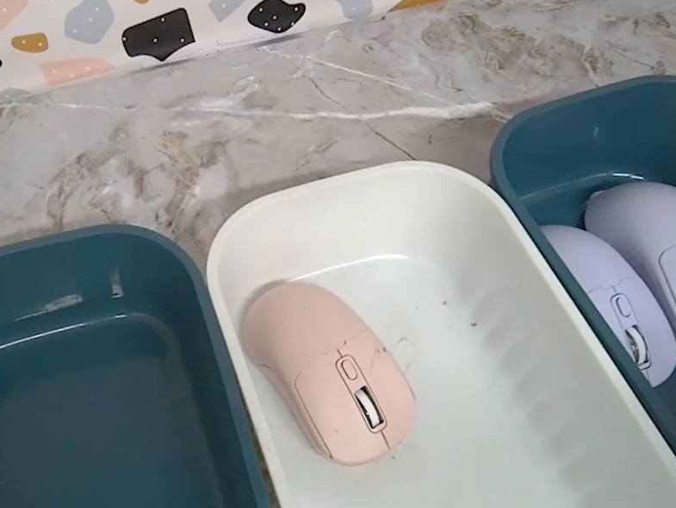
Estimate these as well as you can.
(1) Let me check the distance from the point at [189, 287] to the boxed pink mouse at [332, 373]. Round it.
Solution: 8 cm
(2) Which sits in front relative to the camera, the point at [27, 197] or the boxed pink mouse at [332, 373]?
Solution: The boxed pink mouse at [332, 373]
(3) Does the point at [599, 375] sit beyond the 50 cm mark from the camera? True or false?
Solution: False
